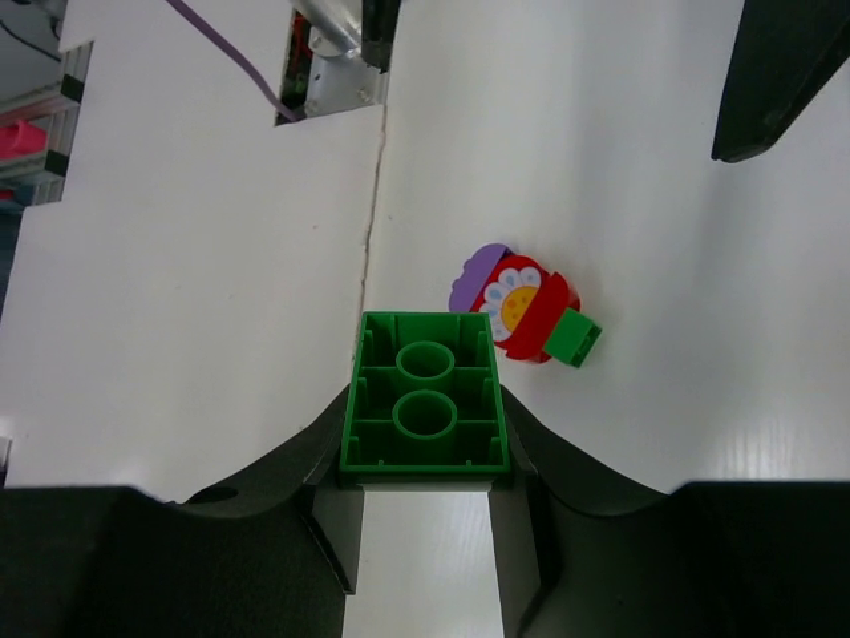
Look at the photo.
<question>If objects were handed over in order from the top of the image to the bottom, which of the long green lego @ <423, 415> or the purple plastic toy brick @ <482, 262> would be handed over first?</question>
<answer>The purple plastic toy brick.</answer>
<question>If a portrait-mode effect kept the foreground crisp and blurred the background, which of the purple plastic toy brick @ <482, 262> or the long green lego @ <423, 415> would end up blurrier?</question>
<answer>The purple plastic toy brick.</answer>
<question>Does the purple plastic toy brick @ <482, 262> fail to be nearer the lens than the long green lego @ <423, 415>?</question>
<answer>Yes.</answer>
